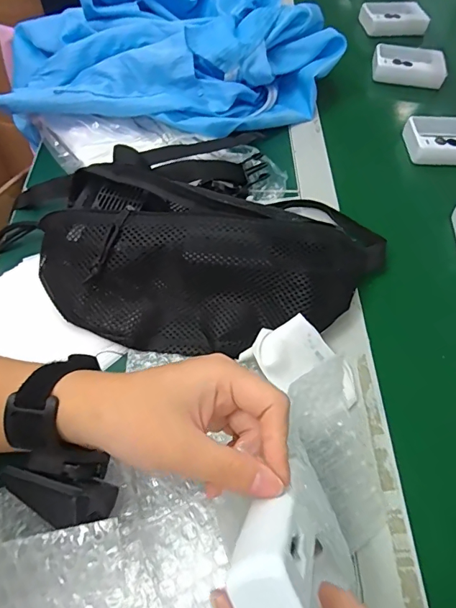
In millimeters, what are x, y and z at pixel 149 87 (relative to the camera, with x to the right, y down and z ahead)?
(-89, -247, 483)

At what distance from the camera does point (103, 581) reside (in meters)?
0.228

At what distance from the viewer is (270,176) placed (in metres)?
0.441

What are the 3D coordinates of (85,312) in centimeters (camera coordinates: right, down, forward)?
(-11.5, 0.6, 35.1)

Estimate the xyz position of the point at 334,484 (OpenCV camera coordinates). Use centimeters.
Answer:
(6.8, 11.5, 27.9)

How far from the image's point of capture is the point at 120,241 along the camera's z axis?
345mm

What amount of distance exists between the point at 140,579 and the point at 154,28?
555 millimetres

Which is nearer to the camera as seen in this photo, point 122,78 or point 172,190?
point 172,190

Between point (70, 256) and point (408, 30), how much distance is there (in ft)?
2.081

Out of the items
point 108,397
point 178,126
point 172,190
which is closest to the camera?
point 108,397

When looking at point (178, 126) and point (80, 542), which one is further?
point (178, 126)

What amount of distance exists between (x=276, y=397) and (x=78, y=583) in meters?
0.139

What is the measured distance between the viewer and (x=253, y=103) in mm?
515

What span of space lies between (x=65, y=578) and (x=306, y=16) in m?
0.601

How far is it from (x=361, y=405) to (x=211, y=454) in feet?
0.557

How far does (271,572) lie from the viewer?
0.168 meters

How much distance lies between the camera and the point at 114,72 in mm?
476

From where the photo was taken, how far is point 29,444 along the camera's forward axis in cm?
24.8

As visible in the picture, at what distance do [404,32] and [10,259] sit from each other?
0.666m

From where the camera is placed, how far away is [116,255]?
13.59 inches

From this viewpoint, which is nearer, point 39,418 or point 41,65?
point 39,418

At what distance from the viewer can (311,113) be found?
538mm

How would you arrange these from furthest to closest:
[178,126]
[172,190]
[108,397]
[178,126]
[172,190]
[108,397]
